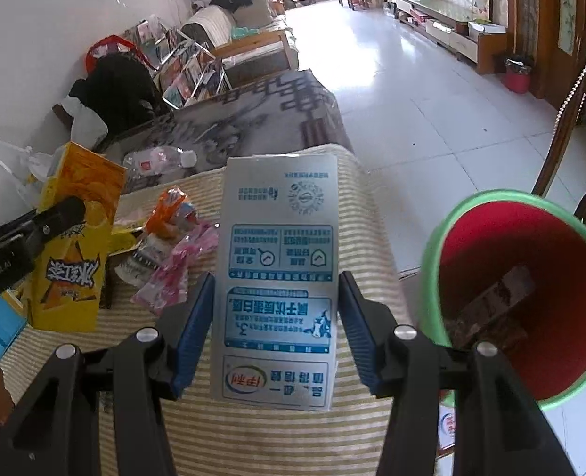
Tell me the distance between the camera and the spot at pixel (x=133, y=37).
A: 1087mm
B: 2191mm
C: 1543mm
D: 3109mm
A
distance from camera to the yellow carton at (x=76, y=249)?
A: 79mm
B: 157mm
B
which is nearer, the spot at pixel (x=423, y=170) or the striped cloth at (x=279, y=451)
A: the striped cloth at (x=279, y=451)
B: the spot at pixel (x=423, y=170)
A
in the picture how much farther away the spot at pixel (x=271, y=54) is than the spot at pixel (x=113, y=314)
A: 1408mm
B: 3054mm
A
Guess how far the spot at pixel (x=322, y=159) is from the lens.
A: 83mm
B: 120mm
B
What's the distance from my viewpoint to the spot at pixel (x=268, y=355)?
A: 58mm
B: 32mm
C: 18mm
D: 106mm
D
